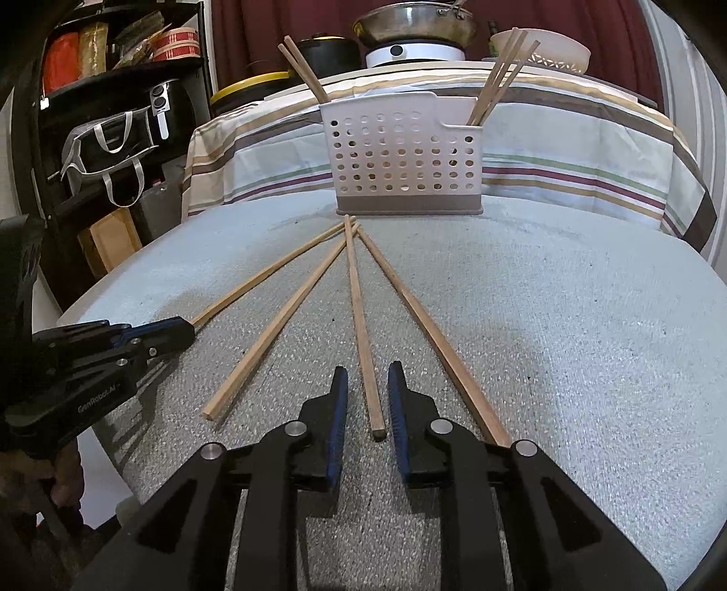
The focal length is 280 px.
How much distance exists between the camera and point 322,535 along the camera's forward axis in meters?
0.07

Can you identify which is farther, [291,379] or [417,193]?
[417,193]

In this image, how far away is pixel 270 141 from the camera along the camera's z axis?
534 millimetres

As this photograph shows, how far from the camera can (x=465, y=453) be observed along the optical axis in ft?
0.21

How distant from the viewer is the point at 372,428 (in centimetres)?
10.9

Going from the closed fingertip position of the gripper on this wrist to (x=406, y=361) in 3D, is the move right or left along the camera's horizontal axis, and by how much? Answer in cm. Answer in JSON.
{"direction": "right", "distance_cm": 1.9}

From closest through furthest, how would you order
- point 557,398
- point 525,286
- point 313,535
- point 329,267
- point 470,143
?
point 313,535
point 557,398
point 525,286
point 329,267
point 470,143

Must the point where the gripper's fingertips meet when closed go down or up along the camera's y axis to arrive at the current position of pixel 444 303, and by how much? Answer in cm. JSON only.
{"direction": "up", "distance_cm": 3.8}

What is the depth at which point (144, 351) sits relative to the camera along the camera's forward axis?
0.407 ft

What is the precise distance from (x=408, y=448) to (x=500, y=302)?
0.13 m

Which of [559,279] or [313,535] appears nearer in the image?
[313,535]

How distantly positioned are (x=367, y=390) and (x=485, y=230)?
211 mm

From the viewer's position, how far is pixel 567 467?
2.99 inches

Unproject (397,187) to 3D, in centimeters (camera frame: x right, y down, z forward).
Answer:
(3.6, -13.9, 30.2)

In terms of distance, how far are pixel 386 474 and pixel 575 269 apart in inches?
8.37

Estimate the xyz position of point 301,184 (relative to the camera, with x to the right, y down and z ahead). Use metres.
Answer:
(-0.148, -0.276, 0.577)

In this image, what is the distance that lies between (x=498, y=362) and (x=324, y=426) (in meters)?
0.09

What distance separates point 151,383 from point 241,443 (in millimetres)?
95

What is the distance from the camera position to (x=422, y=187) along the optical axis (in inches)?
11.71

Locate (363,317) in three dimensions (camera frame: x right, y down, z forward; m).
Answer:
(-0.002, 0.007, 0.169)

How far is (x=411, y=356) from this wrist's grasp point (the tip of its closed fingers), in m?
0.03

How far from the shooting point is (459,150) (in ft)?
0.85

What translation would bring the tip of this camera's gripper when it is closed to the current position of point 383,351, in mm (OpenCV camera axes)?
(8, -13, 17)

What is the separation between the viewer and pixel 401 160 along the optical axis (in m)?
0.28

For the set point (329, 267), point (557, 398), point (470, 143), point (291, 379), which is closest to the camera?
point (557, 398)

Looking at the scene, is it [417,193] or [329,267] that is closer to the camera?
[329,267]

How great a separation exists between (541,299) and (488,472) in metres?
0.14
